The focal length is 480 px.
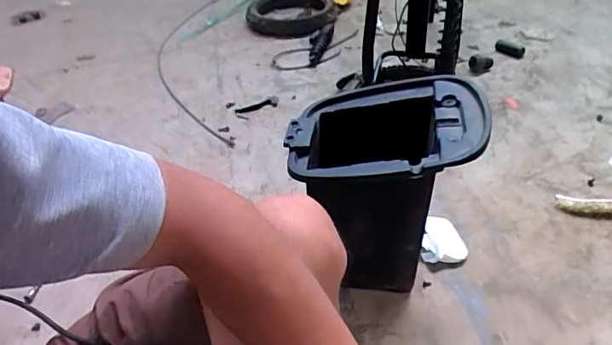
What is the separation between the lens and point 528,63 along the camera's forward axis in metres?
1.44

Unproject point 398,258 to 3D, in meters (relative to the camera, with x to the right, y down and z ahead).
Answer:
(0.154, 0.143, 0.798)

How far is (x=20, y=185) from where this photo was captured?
0.834 ft

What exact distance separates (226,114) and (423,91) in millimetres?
667

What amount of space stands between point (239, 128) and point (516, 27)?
40.82 inches

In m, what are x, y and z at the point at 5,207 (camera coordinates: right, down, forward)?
(-0.158, 0.019, 0.252)

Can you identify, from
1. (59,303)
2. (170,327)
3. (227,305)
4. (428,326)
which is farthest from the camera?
(59,303)

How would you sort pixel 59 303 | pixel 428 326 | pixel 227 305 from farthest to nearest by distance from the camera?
pixel 59 303 → pixel 428 326 → pixel 227 305

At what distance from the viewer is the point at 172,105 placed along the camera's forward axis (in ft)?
4.61

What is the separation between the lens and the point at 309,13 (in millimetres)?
1570

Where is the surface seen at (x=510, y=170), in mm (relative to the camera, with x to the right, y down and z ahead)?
(460, -5, 1079)

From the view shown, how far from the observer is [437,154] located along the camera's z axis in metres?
0.64

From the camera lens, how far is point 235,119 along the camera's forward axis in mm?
1294

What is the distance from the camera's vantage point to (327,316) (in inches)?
13.12

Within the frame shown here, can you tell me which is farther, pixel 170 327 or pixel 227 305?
pixel 170 327

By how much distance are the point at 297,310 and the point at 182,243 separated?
0.09 metres

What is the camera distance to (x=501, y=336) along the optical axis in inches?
31.24

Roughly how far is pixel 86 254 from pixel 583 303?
847mm

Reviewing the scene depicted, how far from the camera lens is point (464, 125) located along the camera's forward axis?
0.69 meters

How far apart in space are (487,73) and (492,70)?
0.02 metres

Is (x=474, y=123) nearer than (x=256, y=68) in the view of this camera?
Yes

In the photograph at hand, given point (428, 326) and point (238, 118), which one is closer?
point (428, 326)

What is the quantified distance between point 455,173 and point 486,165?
7.6cm
